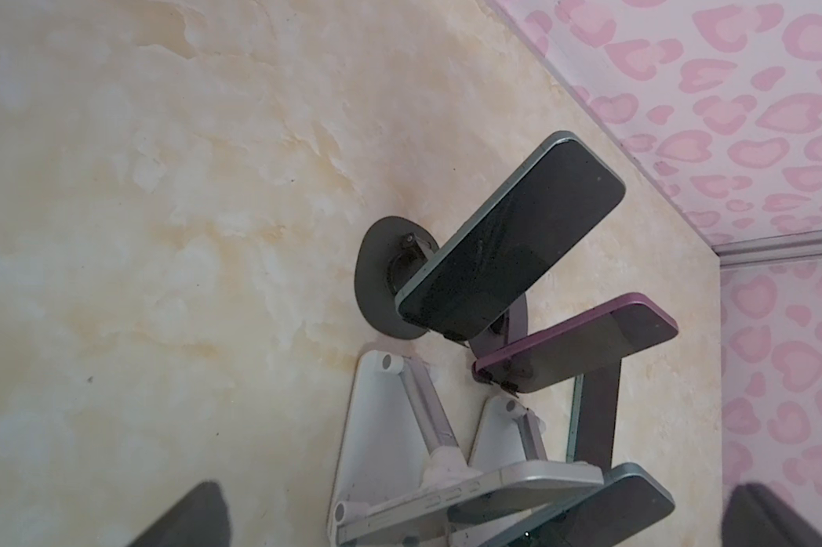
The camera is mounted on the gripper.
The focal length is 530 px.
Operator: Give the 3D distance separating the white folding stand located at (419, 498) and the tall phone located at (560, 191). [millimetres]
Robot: Straight line: 169mm.
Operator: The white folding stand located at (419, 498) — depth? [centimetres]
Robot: Depth: 27cm.
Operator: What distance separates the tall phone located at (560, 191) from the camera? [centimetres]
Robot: The camera is 30cm from the tall phone located at (560, 191).
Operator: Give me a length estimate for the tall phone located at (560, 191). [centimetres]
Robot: 14cm.
